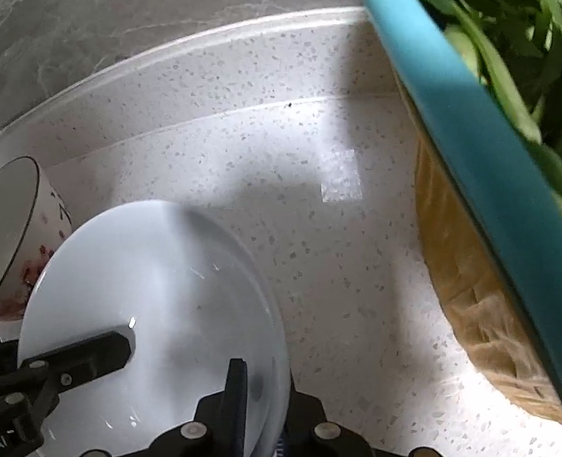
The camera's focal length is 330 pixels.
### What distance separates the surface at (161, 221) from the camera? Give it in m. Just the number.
0.124

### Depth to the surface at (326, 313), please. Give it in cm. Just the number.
14.2

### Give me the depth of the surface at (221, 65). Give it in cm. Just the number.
18.1

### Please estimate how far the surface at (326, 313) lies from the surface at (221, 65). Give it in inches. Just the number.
6.1

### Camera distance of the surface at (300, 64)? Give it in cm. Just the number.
18.3

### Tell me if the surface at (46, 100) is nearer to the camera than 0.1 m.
nope

